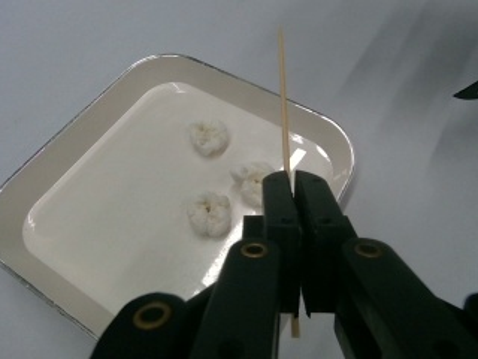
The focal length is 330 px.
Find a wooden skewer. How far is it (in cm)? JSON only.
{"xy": [281, 50], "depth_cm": 23.2}
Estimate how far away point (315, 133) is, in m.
0.19
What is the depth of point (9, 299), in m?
0.16
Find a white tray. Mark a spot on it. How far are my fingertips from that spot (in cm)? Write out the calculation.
Where the fingertips would meet: pixel (284, 201), depth ≈ 11.4 cm
White tray: pixel (88, 234), depth ≈ 16.9 cm
Ahead = object depth - fingertip depth = 16.9 - 11.4 = 5.5 cm
Right of the fingertips ≈ -9.8 cm
Down from the fingertips ≈ 2.1 cm
Total distance = sqrt(ahead^2 + right^2 + down^2) = sqrt(5.5^2 + (-9.8)^2 + 2.1^2) = 11.4 cm
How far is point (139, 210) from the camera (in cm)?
17.6
